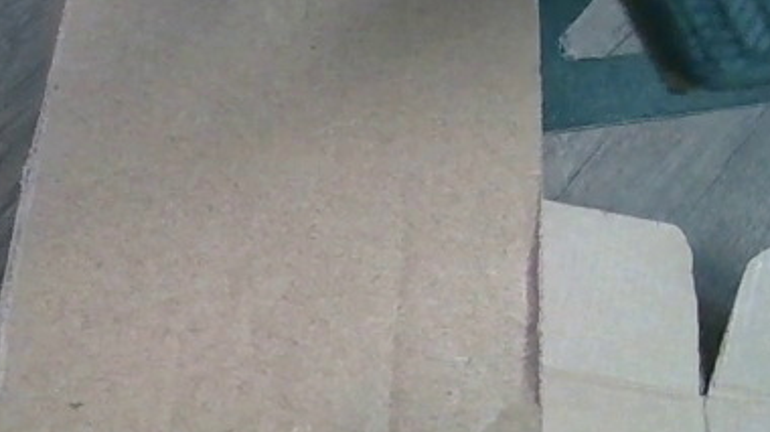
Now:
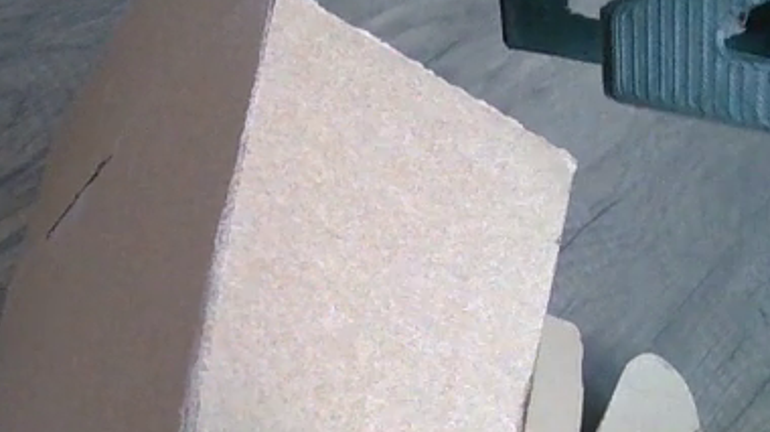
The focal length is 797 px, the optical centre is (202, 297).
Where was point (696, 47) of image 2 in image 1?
moved
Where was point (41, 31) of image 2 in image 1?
out of view
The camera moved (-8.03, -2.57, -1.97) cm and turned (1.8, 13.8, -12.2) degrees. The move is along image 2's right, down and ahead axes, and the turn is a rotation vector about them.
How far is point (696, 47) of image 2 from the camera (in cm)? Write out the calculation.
Same point in image 1: it moved, so can't triangulate
Depth by eye ~ 11.3 cm
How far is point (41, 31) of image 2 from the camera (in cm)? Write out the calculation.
Same point in image 1: out of view, so can't triangulate
Depth by eye ~ 29.3 cm
